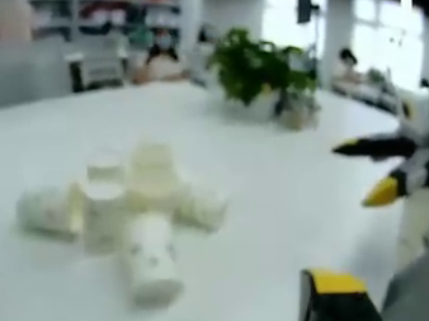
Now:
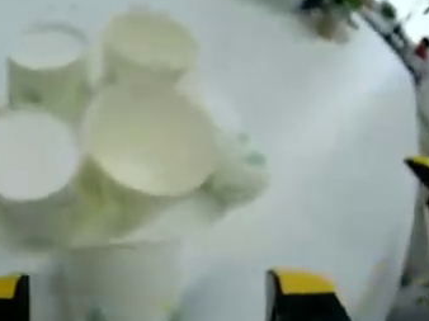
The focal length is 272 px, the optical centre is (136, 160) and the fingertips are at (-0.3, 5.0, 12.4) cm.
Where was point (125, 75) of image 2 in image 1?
[142, 169]
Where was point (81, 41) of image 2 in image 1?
[120, 156]
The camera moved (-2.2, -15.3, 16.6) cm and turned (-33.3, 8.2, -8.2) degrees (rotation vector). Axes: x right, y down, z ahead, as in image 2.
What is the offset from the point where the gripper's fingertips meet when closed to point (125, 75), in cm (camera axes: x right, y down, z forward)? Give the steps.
In image 1: (142, 169)
Lens distortion: small
Without the rotation = (142, 169) rotated by (33.3, -8.2, 8.2) degrees = (111, -9)
Shift in y = -9 - 75 = -84 px
Pixels from centre = -9 - 160 = -169 px
Depth = (focal length * move down - pixels from centre * move ahead) / shift = (272 * (-15.3) - (-169) * 16.6) / (-84) = (-4161.6 - (-2805.4)) / (-84) = -1356.2 / (-84) = 16.1 cm
Right of the camera ~ -0.7 cm
Down from the camera ~ -5.2 cm
From the fingertips = (right, down, depth) - fingertips = (-0.7, -5.2, 16.1) - (-0.3, 5.0, 12.4) = (-0.4, -10.2, 3.7) cm
Is that point where the fingertips would close? no
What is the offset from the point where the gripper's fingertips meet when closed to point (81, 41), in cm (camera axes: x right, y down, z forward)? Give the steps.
In image 1: (120, 156)
Lens distortion: too large to triangulate
Estimated depth ~ 16.3 cm
Right of the camera ~ -3.6 cm
Down from the camera ~ -7.8 cm
From the fingertips = (right, down, depth) - fingertips = (-3.6, -7.8, 16.3) - (-0.3, 5.0, 12.4) = (-3.3, -12.8, 3.9) cm
Is that point where the fingertips would close? no
